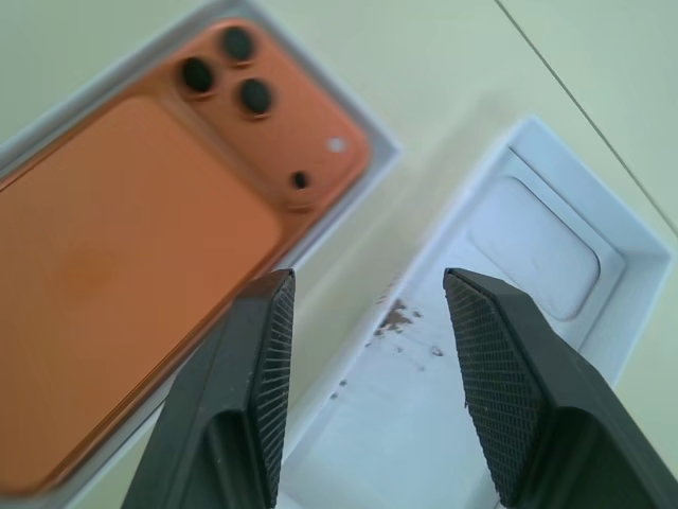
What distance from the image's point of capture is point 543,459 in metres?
0.061

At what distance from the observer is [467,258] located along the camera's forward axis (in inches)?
7.49

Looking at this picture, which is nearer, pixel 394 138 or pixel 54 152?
pixel 54 152

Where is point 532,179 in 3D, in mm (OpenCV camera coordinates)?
(99, -37, 207)

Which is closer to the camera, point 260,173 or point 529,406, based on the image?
point 529,406

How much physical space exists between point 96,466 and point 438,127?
0.621 feet

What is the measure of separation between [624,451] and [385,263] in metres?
0.126

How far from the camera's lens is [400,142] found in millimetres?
190

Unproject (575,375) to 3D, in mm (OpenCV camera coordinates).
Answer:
(36, 18, 61)

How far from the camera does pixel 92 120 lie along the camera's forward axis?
0.142 m

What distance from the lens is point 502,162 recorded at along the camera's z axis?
20.5cm

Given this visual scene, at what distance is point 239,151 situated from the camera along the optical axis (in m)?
0.154

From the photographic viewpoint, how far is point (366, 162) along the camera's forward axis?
177 millimetres

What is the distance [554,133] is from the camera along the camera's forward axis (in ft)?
0.719

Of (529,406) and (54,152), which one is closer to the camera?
(529,406)

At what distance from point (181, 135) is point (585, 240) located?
19.5 centimetres

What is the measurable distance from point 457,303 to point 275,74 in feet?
0.374

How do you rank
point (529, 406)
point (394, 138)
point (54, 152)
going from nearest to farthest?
point (529, 406)
point (54, 152)
point (394, 138)

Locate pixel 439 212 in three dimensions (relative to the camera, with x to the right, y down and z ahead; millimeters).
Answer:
(48, -19, 190)

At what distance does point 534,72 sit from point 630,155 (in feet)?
0.240

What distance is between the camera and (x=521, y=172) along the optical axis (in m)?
0.207

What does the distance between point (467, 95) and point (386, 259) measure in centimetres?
9.7

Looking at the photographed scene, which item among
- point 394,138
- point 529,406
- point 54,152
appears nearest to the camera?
point 529,406
